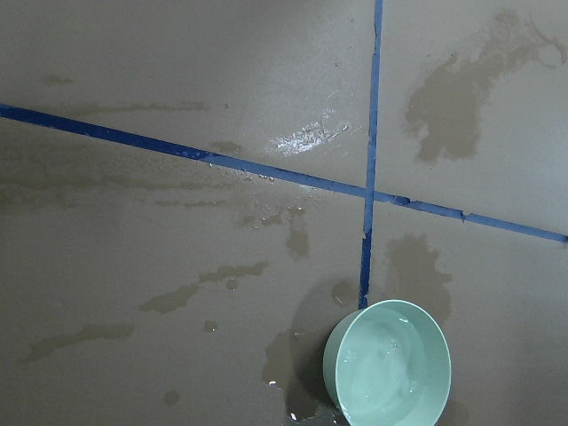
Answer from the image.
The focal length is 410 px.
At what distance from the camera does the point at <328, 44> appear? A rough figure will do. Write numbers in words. forty-three centimetres
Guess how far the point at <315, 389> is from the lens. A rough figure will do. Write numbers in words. thirty-six centimetres
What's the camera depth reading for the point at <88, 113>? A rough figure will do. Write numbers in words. thirty-three centimetres
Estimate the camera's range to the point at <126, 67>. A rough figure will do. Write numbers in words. thirty-five centimetres
